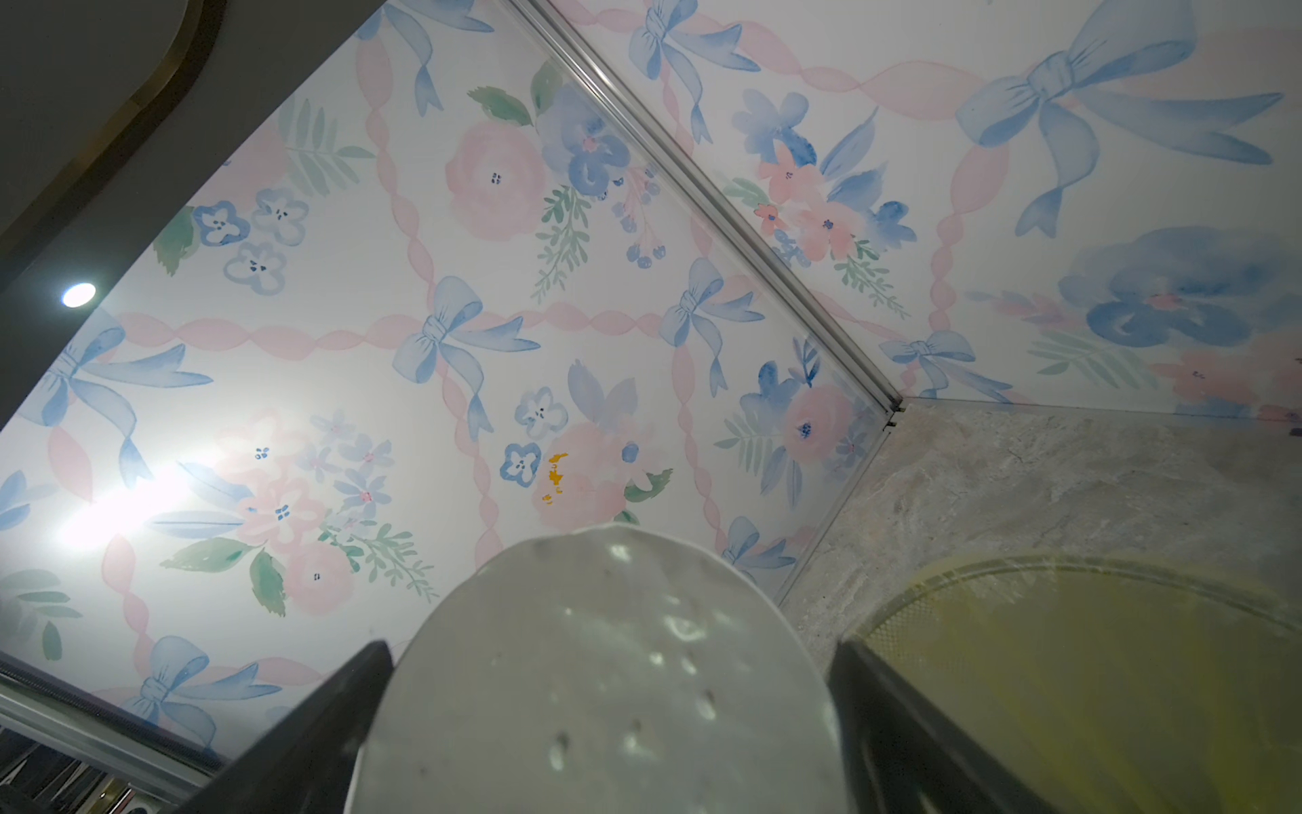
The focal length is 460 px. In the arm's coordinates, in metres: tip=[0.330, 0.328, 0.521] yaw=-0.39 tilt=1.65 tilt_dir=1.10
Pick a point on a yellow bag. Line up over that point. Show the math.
Yellow bag: pixel (1056, 669)
Spot straight below the gripper: (626, 667)
Gap right in the image: about 0.064 m
Gap up in the image: about 0.123 m
Image right, in the arm's axes = (cos(yaw), sin(yaw)) = (cos(-0.39), sin(-0.39)) = (0.925, -0.380)
Image up, in the arm's axes = (-sin(yaw), cos(yaw)) = (0.380, 0.925)
Move = gap right * image right + gap up * image up = 0.064 * (0.925, -0.380) + 0.123 * (0.380, 0.925) = (0.106, 0.089) m
New position = tip + move = (0.330, 0.328) + (0.106, 0.089) = (0.436, 0.417) m
Length of the move = sqrt(0.106^2 + 0.089^2) = 0.138 m
Lined up before moving (within 0.02 m)? 0.138 >= 0.02, so no
